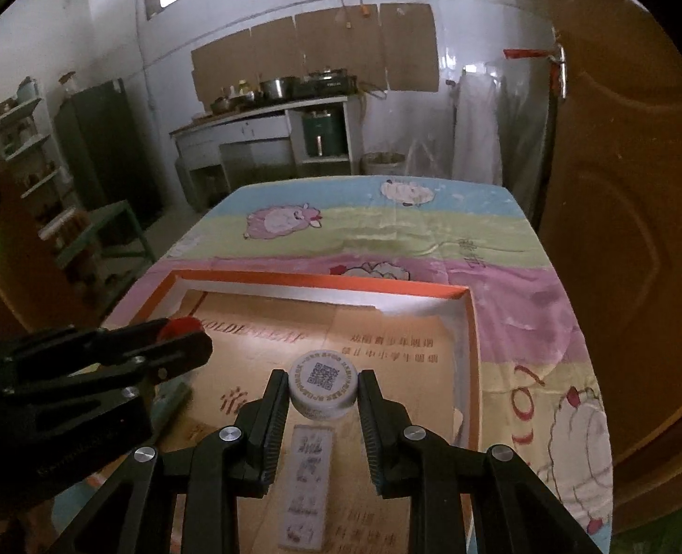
Q1. what is distance of the spot near (x=307, y=489) to the camera
[cm] Write numbers in words.
A1. thirteen centimetres

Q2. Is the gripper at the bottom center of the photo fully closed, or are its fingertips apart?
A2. Its fingertips are apart, with a small round white object between them.

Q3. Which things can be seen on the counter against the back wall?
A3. Pots and other kitchen items

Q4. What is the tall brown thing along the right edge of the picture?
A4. A wooden door

